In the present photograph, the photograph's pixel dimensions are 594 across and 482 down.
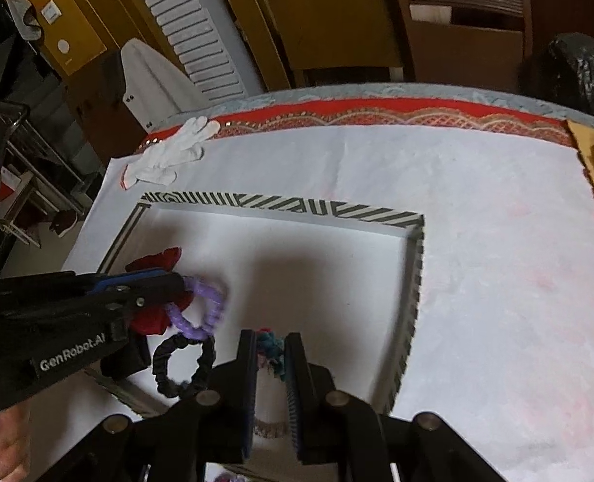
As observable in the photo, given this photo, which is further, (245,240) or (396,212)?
(245,240)

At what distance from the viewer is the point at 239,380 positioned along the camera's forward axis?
0.08 m

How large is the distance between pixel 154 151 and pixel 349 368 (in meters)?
0.45

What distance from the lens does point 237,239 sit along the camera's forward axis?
30.5 cm

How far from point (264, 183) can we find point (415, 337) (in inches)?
9.31

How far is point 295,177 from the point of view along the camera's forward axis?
0.34 metres

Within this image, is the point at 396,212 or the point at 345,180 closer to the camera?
the point at 396,212

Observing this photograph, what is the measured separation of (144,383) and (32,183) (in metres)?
2.56

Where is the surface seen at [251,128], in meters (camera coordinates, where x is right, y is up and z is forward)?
(-0.066, 0.172, 0.429)

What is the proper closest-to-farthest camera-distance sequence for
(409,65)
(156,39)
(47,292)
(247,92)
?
(47,292) → (409,65) → (156,39) → (247,92)

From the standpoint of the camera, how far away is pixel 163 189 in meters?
0.40

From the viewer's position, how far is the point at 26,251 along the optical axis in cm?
197.1

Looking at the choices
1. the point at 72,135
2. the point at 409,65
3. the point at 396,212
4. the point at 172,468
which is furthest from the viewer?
the point at 72,135

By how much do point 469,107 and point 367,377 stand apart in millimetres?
383

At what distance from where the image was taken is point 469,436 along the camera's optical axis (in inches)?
6.13

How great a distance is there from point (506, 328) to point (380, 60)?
2.544 feet

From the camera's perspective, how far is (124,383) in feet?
0.78

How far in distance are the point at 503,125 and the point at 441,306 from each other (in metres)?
0.28

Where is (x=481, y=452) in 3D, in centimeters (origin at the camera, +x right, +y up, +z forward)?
(14.2, -14.7, 14.5)

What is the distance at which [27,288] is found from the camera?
0.383 ft

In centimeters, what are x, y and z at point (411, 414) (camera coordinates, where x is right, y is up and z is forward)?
(8.7, -12.2, 17.9)

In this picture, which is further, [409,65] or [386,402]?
[409,65]

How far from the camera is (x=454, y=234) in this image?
0.824 feet
